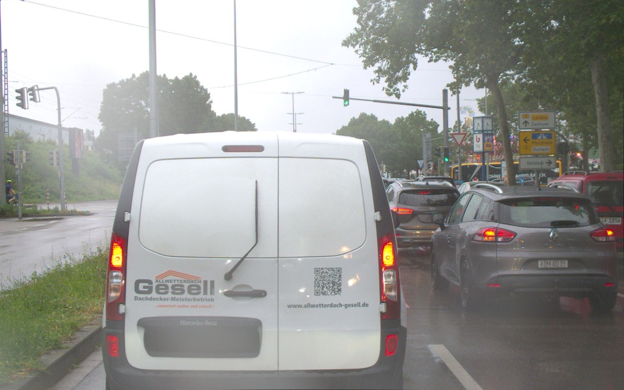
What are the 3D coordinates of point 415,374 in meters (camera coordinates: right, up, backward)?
(0.56, -0.97, -5.95)

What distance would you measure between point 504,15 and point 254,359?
30441 millimetres

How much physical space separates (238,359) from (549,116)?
3893cm

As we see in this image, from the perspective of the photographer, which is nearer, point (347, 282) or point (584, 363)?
point (347, 282)

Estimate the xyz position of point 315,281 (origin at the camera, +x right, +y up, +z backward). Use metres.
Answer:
(0.03, -0.49, -6.03)

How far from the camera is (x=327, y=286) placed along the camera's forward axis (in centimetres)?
601

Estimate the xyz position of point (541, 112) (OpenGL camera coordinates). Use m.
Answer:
(9.03, 3.03, -43.47)

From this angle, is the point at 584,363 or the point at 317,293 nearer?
the point at 317,293

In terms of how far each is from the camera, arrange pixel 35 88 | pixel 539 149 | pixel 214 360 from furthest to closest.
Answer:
pixel 35 88 → pixel 539 149 → pixel 214 360

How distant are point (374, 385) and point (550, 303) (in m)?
6.29

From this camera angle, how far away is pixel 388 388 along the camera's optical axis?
5.99 m

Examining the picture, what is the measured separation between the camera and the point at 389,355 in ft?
19.8

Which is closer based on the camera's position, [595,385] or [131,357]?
[131,357]

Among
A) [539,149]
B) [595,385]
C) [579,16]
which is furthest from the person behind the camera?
[539,149]

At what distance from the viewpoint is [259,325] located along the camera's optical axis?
19.7 feet

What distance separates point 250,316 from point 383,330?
0.72m

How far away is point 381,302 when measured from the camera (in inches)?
238

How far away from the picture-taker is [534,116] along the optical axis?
43.5 m

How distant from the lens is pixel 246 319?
600 cm

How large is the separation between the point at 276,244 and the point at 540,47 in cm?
3373

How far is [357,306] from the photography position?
605cm

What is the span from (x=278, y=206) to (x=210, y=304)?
635 mm

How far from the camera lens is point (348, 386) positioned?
6001 millimetres
